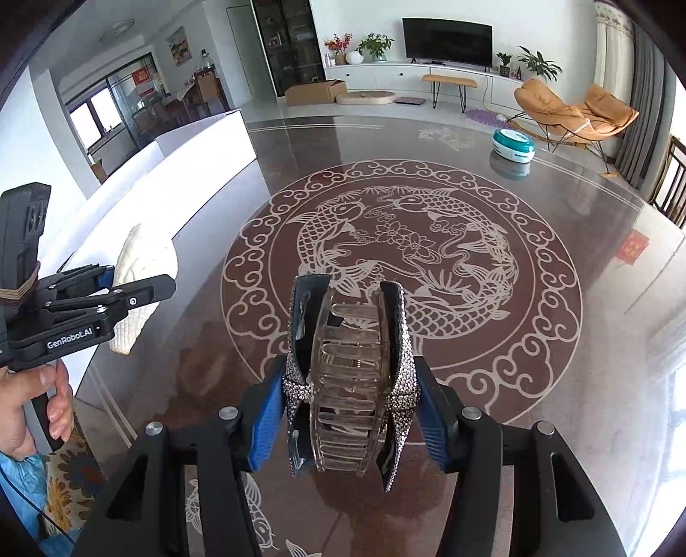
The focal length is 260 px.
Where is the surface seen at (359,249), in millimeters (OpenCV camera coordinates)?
(11, -42, 243)

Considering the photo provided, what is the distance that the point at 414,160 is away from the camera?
1.082 feet

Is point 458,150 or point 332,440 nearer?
point 332,440

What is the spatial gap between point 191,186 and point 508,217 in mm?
419

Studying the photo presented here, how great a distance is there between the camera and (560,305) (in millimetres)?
176

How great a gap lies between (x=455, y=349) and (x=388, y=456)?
4.09 inches

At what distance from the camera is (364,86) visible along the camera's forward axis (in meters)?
2.22

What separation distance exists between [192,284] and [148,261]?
8.1 cm

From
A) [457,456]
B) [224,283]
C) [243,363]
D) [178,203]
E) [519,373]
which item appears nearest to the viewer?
[457,456]

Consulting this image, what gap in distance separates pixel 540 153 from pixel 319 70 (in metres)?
3.13

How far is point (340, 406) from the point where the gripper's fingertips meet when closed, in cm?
3.7

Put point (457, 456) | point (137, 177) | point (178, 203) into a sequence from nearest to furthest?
1. point (457, 456)
2. point (178, 203)
3. point (137, 177)

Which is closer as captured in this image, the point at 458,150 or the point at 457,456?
the point at 457,456

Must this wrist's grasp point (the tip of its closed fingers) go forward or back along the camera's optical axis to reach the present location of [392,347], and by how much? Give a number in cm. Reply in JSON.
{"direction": "back", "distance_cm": 3.0}

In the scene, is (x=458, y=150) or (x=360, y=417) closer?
(x=360, y=417)

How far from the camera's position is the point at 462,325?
18.4 cm

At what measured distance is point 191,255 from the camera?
283 mm

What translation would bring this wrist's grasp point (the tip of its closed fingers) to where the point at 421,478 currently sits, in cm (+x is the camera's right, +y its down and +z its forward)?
(4.5, 7.7, 0.0)

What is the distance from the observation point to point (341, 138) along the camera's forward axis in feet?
1.34

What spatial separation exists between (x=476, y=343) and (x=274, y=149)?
18.10 inches

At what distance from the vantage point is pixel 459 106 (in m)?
1.88

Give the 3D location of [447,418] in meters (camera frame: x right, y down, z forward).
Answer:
(0.032, 0.040, 0.073)

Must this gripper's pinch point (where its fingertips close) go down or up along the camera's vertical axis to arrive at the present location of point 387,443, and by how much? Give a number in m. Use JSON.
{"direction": "down", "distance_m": 0.024}

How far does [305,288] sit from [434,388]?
6.5 cm

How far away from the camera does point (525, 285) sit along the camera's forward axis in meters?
0.19

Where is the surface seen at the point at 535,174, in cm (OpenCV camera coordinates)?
(28.3, -18.0, 29.1)

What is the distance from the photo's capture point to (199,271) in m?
0.26
